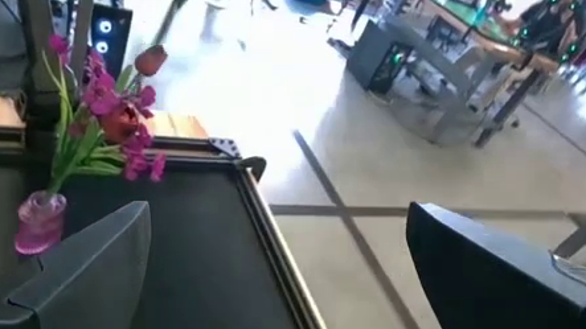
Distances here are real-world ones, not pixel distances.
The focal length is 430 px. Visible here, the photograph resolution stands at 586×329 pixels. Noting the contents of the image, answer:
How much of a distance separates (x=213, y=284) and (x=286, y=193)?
1.572 meters

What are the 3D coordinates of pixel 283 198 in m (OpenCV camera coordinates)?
(-0.053, 0.172, 2.191)

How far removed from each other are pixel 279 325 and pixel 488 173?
3.044 meters

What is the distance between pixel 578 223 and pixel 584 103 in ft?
9.822

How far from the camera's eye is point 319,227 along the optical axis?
2.132m

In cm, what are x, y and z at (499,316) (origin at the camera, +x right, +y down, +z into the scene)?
(3.6, 2.7, 8.0)

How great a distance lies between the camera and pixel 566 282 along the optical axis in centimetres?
7.1

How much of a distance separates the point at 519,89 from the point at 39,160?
11.600 ft

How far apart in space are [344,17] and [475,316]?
4.842 metres

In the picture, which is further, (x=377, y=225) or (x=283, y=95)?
(x=283, y=95)

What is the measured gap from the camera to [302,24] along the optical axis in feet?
14.261

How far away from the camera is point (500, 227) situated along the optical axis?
109.73 inches

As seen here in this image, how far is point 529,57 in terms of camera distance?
3135 millimetres

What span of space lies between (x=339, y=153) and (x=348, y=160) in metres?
0.070

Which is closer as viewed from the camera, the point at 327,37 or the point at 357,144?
the point at 357,144

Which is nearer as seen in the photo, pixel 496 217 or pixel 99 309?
pixel 99 309

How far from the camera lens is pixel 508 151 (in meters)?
3.797

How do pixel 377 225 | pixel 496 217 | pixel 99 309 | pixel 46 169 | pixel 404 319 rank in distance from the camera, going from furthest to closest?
pixel 496 217
pixel 377 225
pixel 404 319
pixel 46 169
pixel 99 309

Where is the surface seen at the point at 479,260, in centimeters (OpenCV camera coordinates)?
(3.4, 1.8, 8.4)

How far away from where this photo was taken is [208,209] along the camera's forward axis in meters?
0.774

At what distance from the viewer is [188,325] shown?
591 millimetres

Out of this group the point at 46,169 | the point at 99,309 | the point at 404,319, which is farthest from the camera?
the point at 404,319

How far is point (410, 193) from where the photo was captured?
270.7 centimetres
